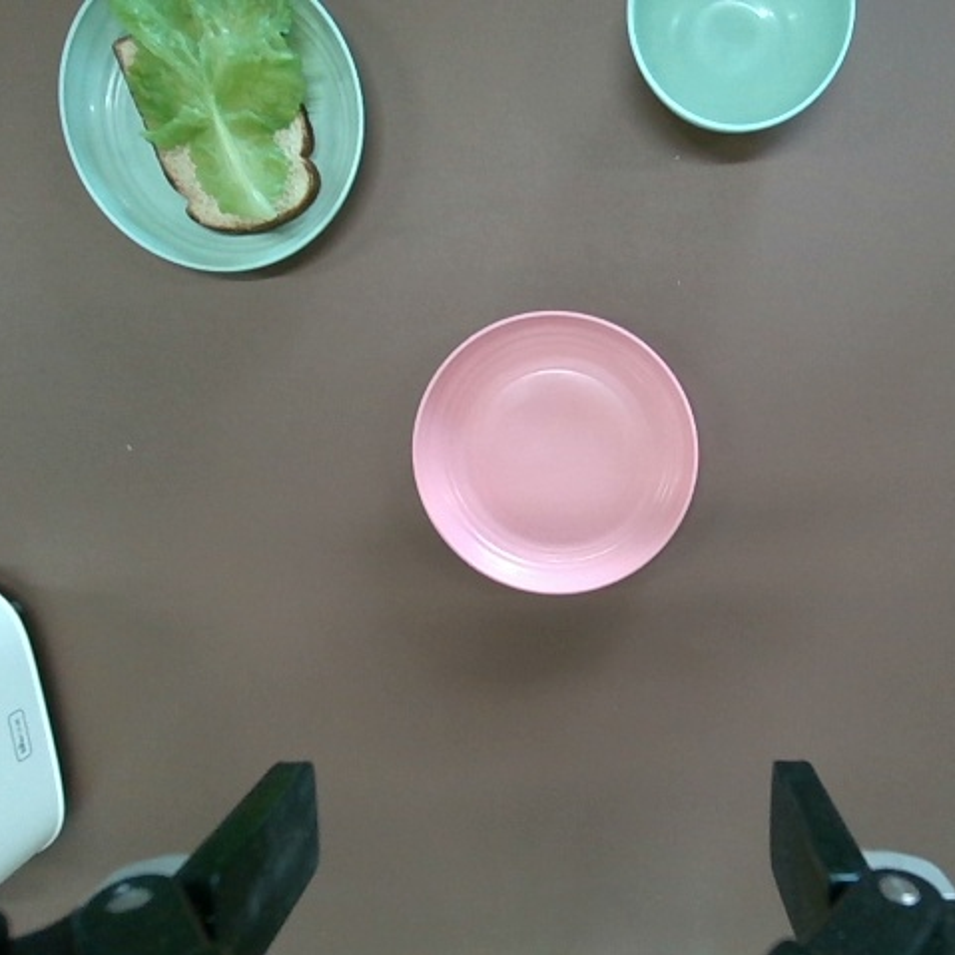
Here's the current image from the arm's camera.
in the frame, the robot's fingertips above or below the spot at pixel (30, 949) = Above.
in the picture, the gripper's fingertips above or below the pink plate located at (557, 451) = Below.
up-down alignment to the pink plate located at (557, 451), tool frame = 53 mm up.
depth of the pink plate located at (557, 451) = 556 mm.
